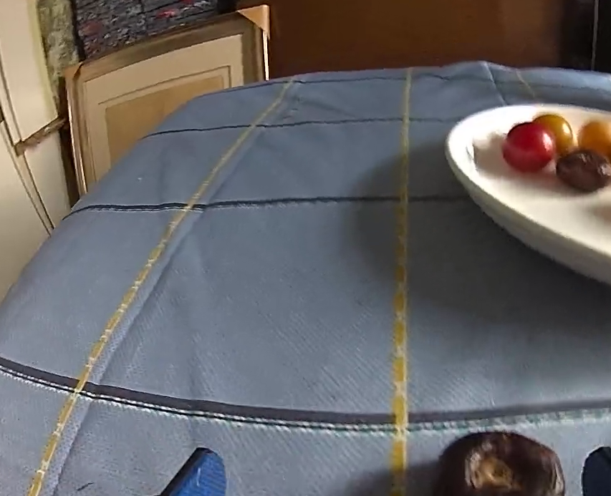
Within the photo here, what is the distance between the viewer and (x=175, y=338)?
0.213 m

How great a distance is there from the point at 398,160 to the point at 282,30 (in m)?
0.950

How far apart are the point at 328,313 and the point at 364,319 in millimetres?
18

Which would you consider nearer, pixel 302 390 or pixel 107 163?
pixel 302 390

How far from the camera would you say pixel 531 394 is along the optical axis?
0.490 feet

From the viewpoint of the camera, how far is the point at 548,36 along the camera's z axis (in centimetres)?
97.6

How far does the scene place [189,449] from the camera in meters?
0.159

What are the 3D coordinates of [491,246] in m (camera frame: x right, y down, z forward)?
(0.103, -0.003, 0.231)

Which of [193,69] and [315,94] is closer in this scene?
[315,94]

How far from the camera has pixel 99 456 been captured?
161 mm

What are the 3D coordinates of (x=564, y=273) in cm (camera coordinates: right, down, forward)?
(13.5, 0.9, 20.4)

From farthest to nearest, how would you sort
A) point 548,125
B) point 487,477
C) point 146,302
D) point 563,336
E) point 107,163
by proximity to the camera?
point 107,163 → point 548,125 → point 146,302 → point 563,336 → point 487,477

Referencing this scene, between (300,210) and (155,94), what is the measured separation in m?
1.062

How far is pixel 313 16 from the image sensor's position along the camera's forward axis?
1081 millimetres

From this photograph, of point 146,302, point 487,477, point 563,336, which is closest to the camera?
point 487,477

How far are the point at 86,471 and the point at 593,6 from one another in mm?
1371

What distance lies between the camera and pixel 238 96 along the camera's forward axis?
57.7 centimetres

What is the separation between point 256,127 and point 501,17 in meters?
0.910

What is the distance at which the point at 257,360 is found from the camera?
0.628 ft

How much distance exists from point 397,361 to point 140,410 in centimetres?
11.7

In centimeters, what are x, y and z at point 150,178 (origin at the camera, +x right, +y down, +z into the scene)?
(-14.5, -6.8, 38.9)

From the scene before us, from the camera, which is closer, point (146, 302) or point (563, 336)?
point (563, 336)

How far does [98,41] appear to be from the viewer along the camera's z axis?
1.237 metres
